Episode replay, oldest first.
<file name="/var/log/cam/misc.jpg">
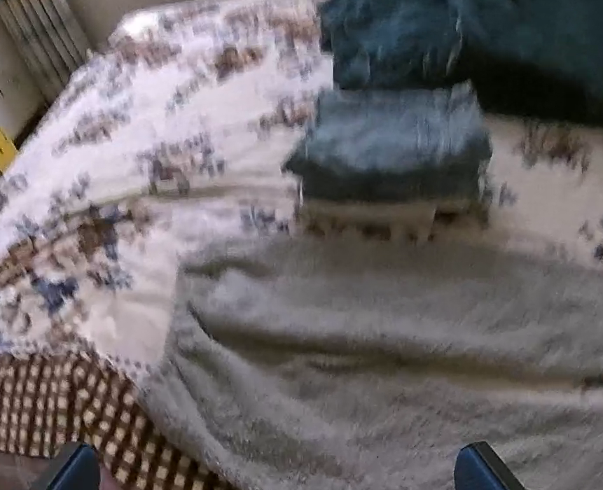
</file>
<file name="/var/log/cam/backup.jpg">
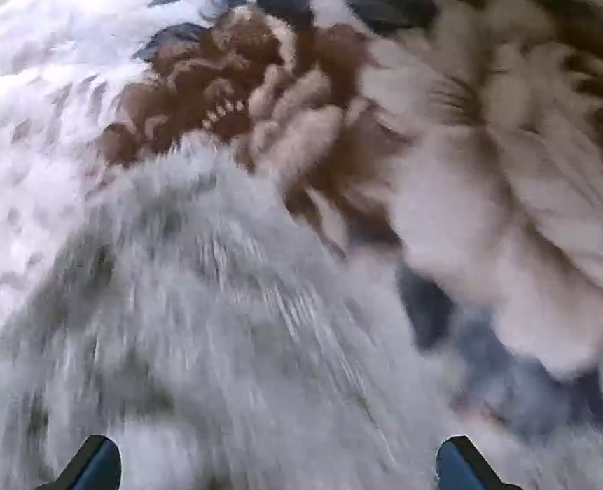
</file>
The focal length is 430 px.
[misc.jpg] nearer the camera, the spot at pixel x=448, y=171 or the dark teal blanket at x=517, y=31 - The spot at pixel x=448, y=171
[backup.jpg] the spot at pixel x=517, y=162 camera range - 17.1 cm
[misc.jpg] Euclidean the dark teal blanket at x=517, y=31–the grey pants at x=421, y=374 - 87.5 cm
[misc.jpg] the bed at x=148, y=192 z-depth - 85.1 cm
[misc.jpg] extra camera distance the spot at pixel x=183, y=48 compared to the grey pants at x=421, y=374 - 73.2 cm
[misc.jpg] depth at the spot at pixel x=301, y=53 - 115.4 cm
